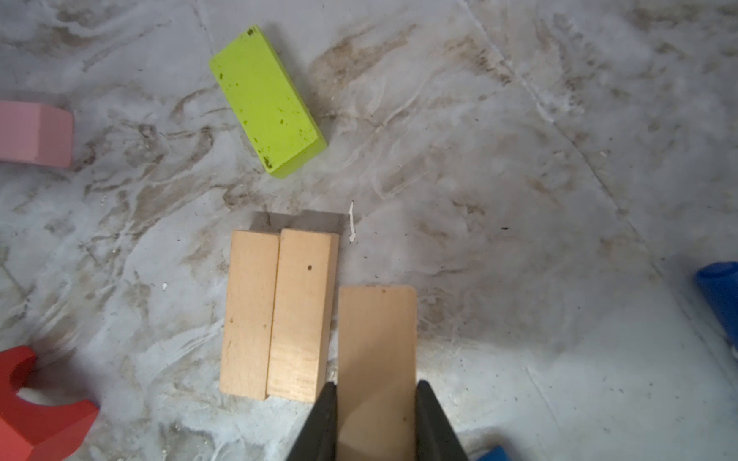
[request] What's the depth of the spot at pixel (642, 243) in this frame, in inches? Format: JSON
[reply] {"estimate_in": 4.9}
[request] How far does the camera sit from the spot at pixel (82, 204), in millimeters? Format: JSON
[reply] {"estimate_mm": 169}
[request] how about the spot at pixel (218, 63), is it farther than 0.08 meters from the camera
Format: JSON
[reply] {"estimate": true}
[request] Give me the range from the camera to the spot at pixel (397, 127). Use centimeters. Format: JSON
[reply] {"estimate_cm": 14.1}
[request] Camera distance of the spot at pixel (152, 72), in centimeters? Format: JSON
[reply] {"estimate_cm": 16.1}
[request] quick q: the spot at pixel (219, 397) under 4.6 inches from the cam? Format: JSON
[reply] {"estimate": false}
